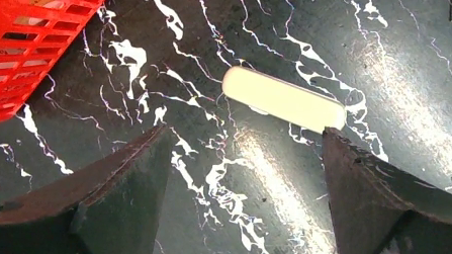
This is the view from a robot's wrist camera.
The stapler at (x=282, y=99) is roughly 1.1 inches across.
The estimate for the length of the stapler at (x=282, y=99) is 4.1 inches.
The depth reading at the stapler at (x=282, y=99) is 12.4 inches.
